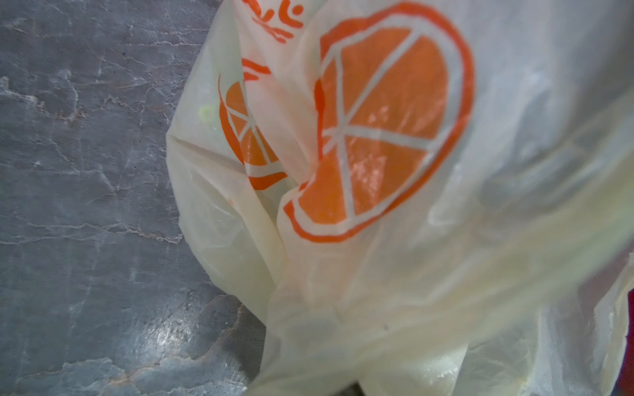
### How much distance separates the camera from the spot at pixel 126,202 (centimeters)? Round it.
12

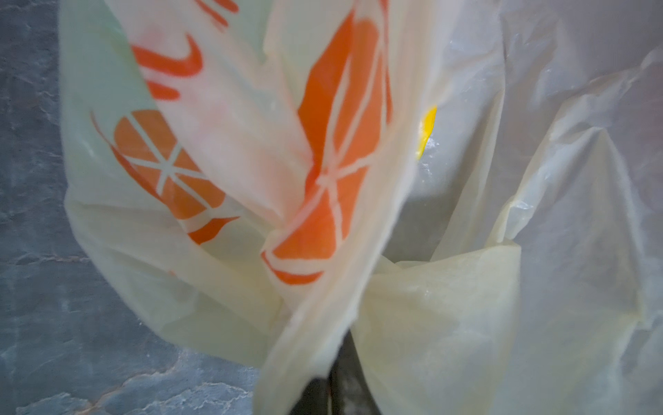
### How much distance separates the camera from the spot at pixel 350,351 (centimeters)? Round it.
7

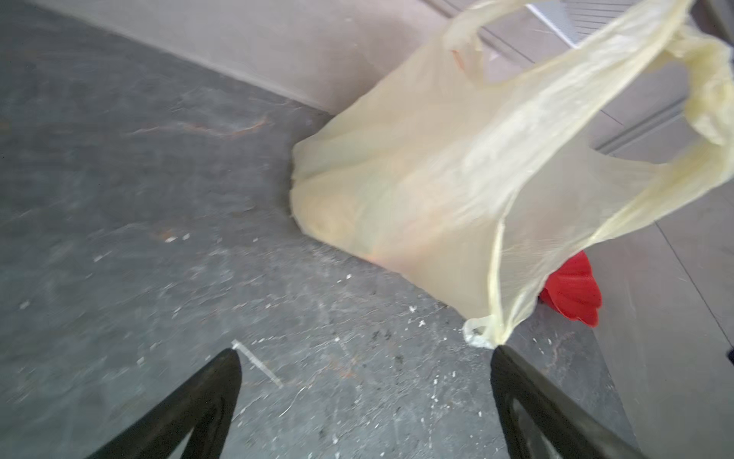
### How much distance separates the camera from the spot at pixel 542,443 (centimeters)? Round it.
7

